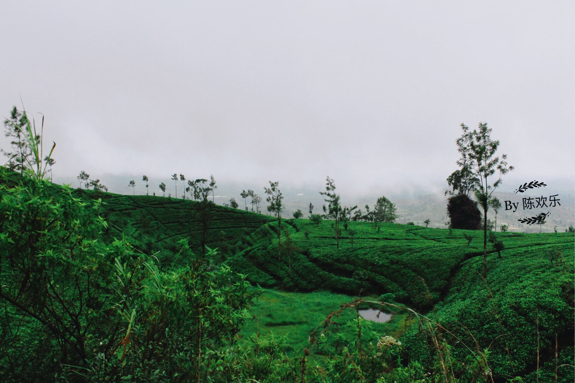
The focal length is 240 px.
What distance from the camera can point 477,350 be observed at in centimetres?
253

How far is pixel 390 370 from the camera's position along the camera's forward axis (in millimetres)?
3328

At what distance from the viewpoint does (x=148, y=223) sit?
172 ft

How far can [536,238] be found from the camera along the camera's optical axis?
100 feet

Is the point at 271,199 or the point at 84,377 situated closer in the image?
the point at 84,377

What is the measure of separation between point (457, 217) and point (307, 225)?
3388cm

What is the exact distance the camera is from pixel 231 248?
4575 cm

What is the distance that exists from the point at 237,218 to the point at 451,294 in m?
56.5

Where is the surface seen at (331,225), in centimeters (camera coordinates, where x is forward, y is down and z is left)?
(5044, 715, -911)

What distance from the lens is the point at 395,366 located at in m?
7.47

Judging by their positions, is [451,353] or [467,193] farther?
[467,193]

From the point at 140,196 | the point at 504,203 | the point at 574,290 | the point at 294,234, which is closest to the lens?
the point at 504,203

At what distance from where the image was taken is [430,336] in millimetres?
2211

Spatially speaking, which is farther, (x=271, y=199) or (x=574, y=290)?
(x=271, y=199)

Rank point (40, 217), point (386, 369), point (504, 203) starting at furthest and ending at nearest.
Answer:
point (504, 203), point (386, 369), point (40, 217)

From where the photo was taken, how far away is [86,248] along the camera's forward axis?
2154 millimetres

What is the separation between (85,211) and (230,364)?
81.0 inches

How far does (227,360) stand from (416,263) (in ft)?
84.0

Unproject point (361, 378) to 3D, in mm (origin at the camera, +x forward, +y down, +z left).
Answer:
(2451, 1903, -753)

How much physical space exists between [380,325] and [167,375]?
14.6m

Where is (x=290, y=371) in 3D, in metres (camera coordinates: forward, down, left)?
(3.18, 2.37, -0.04)

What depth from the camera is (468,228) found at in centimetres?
5216

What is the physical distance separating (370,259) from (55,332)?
27539 millimetres
